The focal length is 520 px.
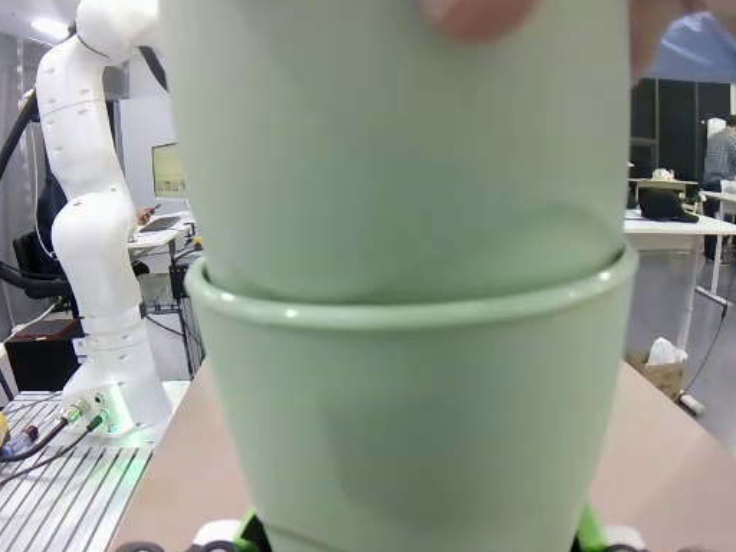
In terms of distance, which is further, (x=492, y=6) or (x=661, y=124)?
(x=661, y=124)

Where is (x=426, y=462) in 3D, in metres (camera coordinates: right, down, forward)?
(0.008, 0.026, 0.068)

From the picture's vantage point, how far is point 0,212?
344.4 cm

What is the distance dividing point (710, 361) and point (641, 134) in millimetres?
3701

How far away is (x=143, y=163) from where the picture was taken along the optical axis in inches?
204.34

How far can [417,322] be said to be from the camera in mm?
61

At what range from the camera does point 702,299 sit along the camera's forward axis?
12.072 ft

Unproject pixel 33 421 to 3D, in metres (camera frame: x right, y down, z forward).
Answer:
(-0.639, 0.263, 0.805)

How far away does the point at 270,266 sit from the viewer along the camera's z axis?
66mm

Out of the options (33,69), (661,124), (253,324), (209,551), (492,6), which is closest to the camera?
(492,6)

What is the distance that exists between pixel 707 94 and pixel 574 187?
22.041 feet

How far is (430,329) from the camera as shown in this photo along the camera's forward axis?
6.1cm

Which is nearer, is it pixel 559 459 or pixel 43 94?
pixel 559 459

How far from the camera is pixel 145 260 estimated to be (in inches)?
103.95

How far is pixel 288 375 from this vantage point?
0.225 feet

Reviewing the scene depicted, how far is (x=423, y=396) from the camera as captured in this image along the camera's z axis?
0.211ft

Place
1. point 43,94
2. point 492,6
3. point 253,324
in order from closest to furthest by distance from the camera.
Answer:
point 492,6 < point 253,324 < point 43,94

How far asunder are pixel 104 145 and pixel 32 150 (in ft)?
13.426

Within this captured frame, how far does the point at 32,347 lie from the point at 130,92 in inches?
156.79

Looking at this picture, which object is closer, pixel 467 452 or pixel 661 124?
pixel 467 452

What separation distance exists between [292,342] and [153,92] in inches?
233.08

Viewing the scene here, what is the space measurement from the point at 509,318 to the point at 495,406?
0.042 feet

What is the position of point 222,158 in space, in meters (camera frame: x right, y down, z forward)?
(-0.019, -0.016, 0.065)
